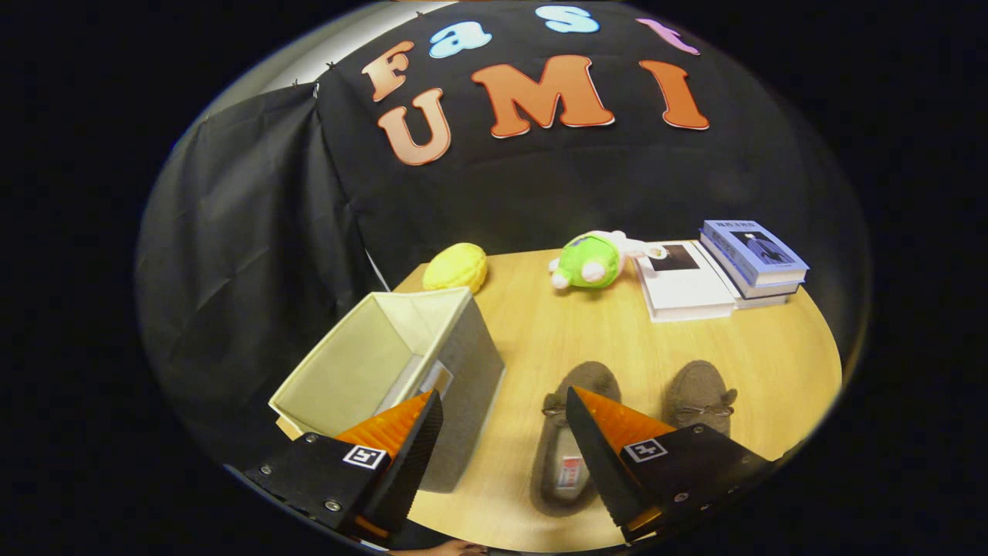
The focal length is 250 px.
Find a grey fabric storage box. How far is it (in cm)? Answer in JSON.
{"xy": [462, 363], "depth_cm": 25.8}
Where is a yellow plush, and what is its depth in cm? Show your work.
Position in the image: (455, 268)
Edges: (427, 265), (488, 269)
Apparent span = √((488 − 427)² + (269 − 265)²) = 61 px
Actual span ≈ 14.3 cm
Depth = focal length × actual span ÷ apparent span = 250 × 14.3 ÷ 61 = 58.6 cm
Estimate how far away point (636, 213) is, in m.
0.632
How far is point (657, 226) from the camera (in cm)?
63.1
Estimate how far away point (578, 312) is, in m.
0.457
